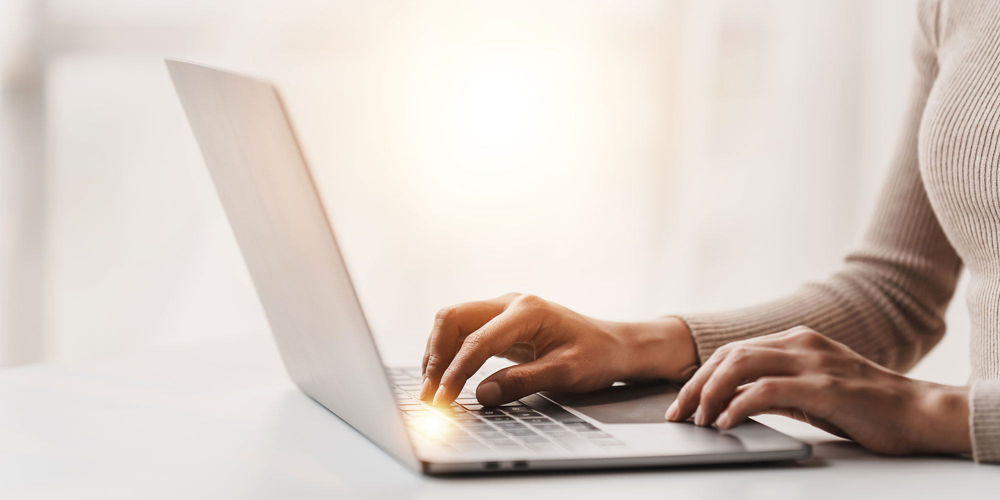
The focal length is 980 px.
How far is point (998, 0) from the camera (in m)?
0.714
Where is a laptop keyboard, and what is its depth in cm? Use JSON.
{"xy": [496, 423], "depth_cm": 52.2}
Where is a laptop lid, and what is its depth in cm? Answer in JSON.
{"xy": [290, 248], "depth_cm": 48.6}
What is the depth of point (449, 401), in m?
0.553
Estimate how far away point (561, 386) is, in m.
0.604
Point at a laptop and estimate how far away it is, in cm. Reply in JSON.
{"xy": [352, 350], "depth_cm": 46.0}
